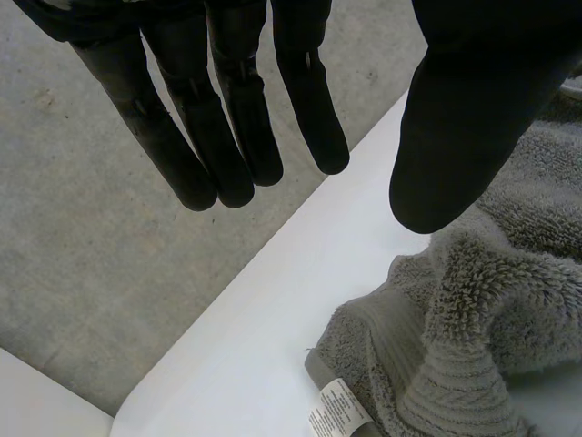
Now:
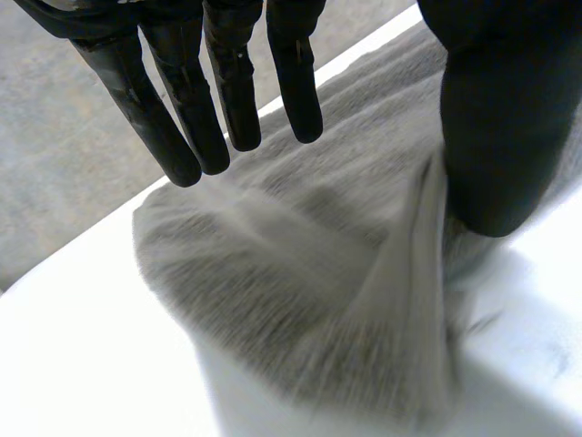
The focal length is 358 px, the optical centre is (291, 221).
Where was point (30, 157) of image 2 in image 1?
[118, 299]
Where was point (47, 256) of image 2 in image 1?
[142, 377]
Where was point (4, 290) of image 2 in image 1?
[113, 416]
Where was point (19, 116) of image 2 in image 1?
[106, 269]
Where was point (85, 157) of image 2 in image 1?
[159, 288]
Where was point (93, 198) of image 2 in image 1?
[171, 320]
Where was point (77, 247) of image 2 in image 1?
[166, 369]
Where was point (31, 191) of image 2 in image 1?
[122, 326]
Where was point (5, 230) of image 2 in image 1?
[107, 362]
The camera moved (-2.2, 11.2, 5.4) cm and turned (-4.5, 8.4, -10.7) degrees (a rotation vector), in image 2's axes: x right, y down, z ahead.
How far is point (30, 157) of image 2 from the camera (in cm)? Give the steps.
Match in image 1: (118, 299)
Lens distortion: small
With the camera's turn undone = (118, 299) rotated by (4.5, -8.4, 10.7) degrees = (40, 235)
Disparity in y = 235 - 157 = 78 px
Pixels from centre = 235 - 221 = 14 px
Depth = (focal length * move down - pixels from centre * move ahead) / disparity = (358 * 11.2 - 14 * 5.4) / 78 = (4009.6 - 75.6) / 78 = 3934 / 78 = 50.4 cm
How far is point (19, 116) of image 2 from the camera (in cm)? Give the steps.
Match in image 1: (106, 269)
Lens distortion: small
With the camera's turn undone = (106, 269) rotated by (4.5, -8.4, 10.7) degrees = (31, 200)
Disparity in y = 200 - 116 = 84 px
Pixels from centre = 200 - 221 = -21 px
Depth = (focal length * move down - pixels from centre * move ahead) / disparity = (358 * 11.2 - (-21) * 5.4) / 84 = (4009.6 - (-113.4)) / 84 = 4123 / 84 = 49.1 cm
